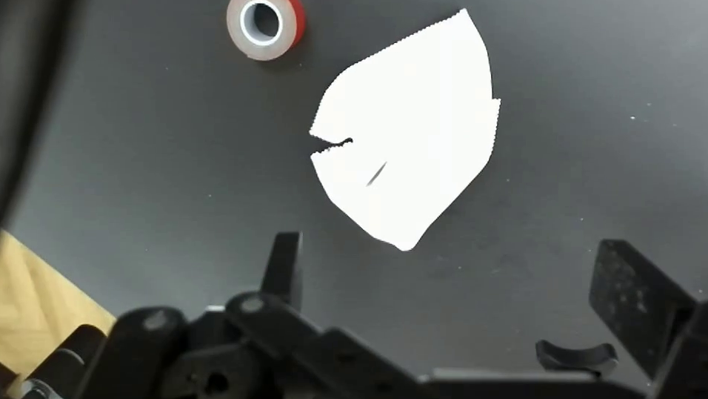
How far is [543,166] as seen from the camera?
41.4 centimetres

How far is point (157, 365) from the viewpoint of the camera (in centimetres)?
9.5

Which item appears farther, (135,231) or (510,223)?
(135,231)

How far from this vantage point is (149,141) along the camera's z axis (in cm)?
46.7

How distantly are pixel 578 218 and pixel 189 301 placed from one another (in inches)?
14.43

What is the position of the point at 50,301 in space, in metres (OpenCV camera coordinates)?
(-0.939, 0.315, 1.676)

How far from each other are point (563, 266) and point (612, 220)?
0.05 metres

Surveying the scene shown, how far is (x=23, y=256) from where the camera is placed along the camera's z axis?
63.49 inches

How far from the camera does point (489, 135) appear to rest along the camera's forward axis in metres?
0.41

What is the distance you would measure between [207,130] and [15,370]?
6.067 feet

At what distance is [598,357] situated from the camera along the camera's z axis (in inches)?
18.82

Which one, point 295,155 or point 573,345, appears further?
point 573,345

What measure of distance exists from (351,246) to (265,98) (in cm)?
14.7

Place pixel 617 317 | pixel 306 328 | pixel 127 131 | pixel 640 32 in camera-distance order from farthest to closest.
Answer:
pixel 127 131
pixel 640 32
pixel 617 317
pixel 306 328

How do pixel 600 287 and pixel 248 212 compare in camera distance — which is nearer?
pixel 600 287

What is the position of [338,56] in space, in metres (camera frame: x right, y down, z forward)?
(-0.012, -0.107, 0.405)

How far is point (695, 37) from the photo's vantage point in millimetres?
358

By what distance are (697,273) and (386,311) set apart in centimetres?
25.3

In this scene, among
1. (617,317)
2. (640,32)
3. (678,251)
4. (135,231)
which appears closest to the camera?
(617,317)

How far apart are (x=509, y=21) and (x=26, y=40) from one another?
1.210ft

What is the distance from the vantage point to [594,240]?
433 millimetres

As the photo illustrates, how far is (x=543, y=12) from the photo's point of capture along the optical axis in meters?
0.37

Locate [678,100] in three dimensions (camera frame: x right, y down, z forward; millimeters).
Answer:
(224, -68, 377)
